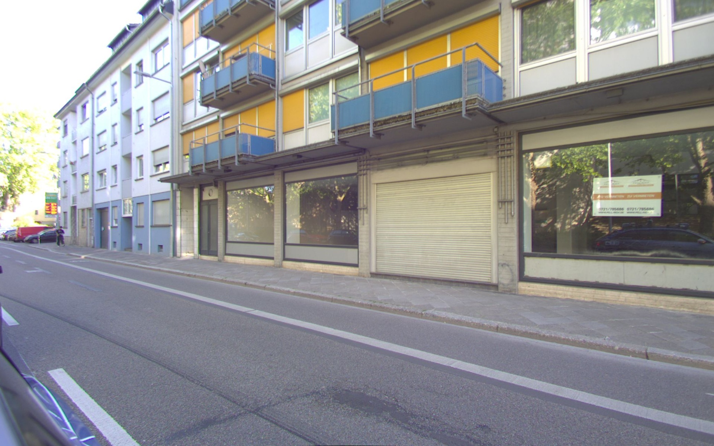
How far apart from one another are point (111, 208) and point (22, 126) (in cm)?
7395

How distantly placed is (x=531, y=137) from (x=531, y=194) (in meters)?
1.27

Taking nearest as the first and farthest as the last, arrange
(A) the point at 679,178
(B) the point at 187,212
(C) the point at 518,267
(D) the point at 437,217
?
(C) the point at 518,267 → (D) the point at 437,217 → (A) the point at 679,178 → (B) the point at 187,212

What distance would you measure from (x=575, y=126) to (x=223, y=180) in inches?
508

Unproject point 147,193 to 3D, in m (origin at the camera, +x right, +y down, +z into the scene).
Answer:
(-11.71, -1.56, 21.30)

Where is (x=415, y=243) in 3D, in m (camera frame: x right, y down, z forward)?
(1.66, 0.55, 9.53)

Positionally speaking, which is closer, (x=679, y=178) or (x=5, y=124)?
(x=679, y=178)

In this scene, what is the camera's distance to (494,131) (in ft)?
26.5

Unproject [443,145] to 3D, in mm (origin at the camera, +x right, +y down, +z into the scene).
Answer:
(2212, -1773, 8887)

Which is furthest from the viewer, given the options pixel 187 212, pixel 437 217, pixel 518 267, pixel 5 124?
pixel 5 124

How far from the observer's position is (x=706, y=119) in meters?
5.95

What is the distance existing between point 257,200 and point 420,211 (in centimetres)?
973

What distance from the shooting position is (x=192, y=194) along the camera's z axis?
1889 cm

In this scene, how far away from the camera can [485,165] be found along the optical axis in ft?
27.3

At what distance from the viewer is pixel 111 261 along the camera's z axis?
18.6 meters

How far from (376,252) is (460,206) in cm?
274

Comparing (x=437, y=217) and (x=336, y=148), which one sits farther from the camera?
(x=336, y=148)

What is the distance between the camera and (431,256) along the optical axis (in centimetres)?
923

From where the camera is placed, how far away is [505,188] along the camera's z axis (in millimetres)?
7892

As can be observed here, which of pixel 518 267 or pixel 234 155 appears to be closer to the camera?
pixel 518 267

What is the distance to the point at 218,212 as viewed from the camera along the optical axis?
1594 cm

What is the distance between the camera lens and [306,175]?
485 inches

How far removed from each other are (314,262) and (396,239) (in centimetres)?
335
